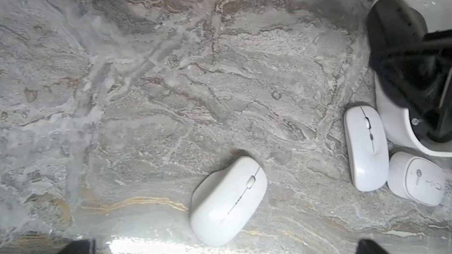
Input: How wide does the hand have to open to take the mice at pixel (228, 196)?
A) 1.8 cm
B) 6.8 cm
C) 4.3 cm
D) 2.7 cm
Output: B) 6.8 cm
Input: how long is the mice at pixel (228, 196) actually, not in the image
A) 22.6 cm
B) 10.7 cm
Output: B) 10.7 cm
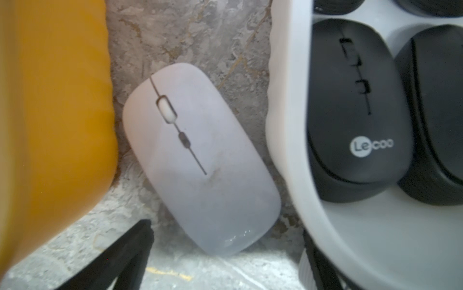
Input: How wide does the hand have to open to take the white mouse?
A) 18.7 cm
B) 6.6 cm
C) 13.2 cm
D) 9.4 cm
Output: B) 6.6 cm
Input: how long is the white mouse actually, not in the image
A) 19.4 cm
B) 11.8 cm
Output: B) 11.8 cm
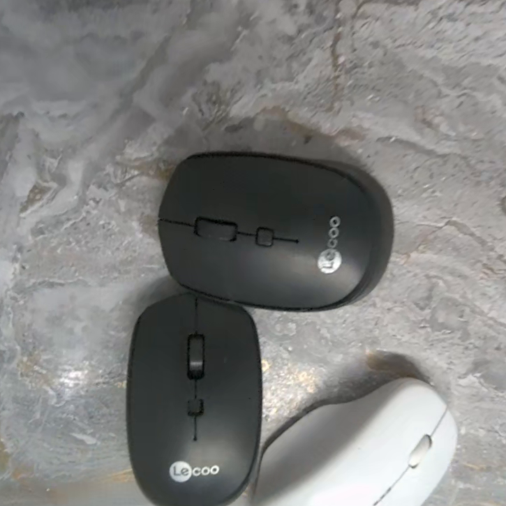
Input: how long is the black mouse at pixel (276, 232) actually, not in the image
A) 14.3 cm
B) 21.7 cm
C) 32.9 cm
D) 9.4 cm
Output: D) 9.4 cm
